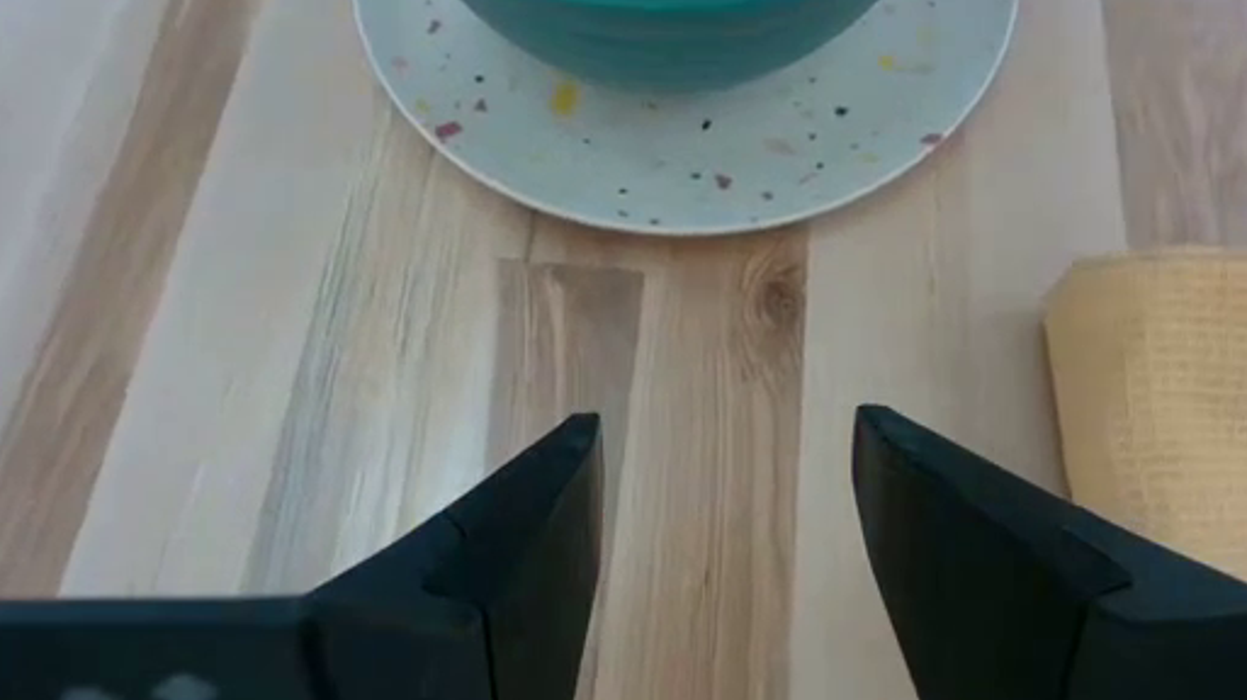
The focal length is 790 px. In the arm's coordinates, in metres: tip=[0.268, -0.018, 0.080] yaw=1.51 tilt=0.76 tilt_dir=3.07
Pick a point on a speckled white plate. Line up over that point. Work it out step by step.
Speckled white plate: pixel (737, 161)
Going straight down, the gripper lands at: (694, 531)
Error right in the image ≈ 0.014 m
Error up in the image ≈ 0.099 m
Image right, in the arm's axes = (cos(yaw), sin(yaw)) = (cos(1.51), sin(1.51)) = (0.061, 0.998)
Image up, in the arm's axes = (-sin(yaw), cos(yaw)) = (-0.998, 0.061)
Move = error right · image right + error up · image up = 0.014 · (0.061, 0.998) + 0.099 · (-0.998, 0.061) = (-0.098, 0.020) m
Target = tip + move = (0.268, -0.018) + (-0.098, 0.020) = (0.170, 0.002) m
Length of the move = √((-0.098)² + 0.020²) = 0.100 m
Lined up to begin with (within 0.02 m)? 0.100 ≥ 0.02, so no
